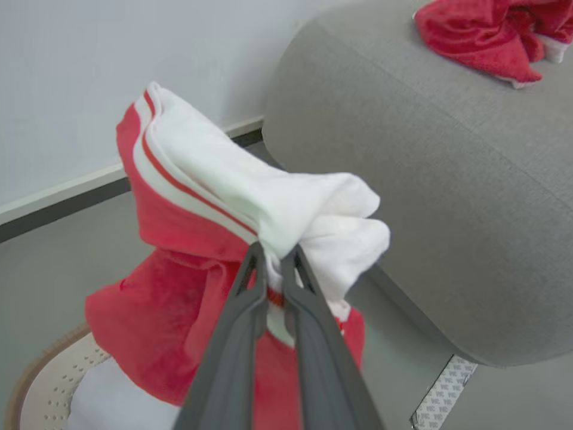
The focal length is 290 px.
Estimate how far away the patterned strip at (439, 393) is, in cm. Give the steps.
Physical size ~ 5.0 cm
Endpoints: (429, 387), (455, 403)
Size in pixels = sqrt((455 - 429)**2 + (403 - 387)**2) = 31 px
Distance from the camera = focal length * physical size / size in pixels = 290 * 5.0 / 31 = 46.8 cm
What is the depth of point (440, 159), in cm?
32.8
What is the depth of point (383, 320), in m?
0.530
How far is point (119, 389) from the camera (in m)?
0.345
